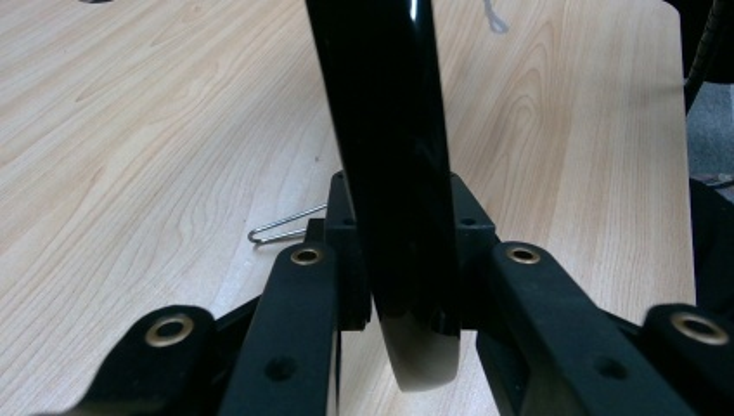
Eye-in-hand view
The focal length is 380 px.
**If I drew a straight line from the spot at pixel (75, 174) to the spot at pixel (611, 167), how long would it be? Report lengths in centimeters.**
Approximately 35.4 centimeters

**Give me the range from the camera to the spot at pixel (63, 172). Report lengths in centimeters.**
Approximately 23.5 centimeters

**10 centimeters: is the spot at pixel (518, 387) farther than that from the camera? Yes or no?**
No

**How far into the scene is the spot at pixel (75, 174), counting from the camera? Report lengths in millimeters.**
Approximately 235 millimeters

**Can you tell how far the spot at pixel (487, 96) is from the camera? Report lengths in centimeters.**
Approximately 29.2 centimeters

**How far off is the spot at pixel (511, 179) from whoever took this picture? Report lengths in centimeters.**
Approximately 24.9 centimeters

